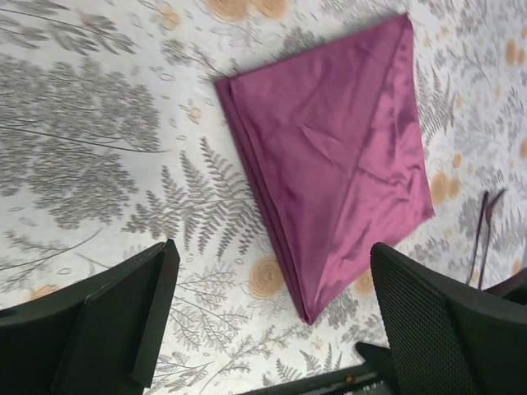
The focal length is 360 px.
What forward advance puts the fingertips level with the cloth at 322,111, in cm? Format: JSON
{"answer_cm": 19.3}
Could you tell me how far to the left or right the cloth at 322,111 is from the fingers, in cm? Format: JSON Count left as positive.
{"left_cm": -4.4}
